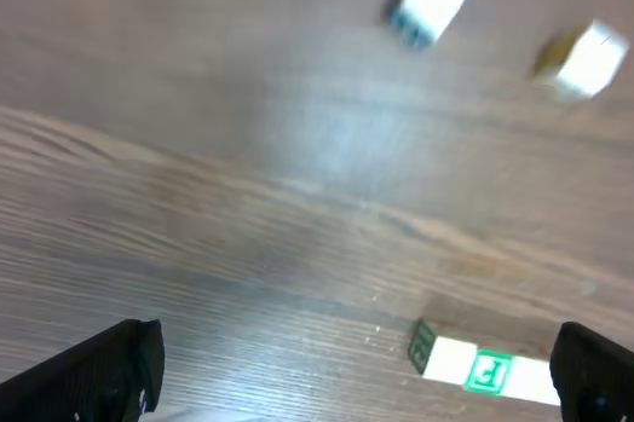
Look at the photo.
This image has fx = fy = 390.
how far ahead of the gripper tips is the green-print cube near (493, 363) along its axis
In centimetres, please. about 11.8 centimeters
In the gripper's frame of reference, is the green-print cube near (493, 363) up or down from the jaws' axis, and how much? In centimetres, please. 13.8 centimeters down
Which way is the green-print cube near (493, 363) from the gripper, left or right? right
